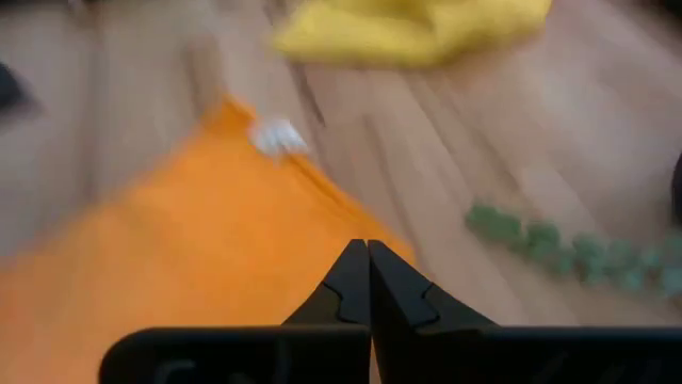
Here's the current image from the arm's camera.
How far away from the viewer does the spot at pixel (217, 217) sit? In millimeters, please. 195 millimeters.
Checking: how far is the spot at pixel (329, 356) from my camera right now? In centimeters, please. 3.6 centimeters.
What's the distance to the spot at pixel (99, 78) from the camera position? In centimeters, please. 26.7 centimeters.
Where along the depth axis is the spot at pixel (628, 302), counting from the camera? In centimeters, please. 15.0 centimeters.
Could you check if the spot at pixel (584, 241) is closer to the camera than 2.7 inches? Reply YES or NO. NO.
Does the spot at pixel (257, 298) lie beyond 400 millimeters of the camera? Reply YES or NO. NO.
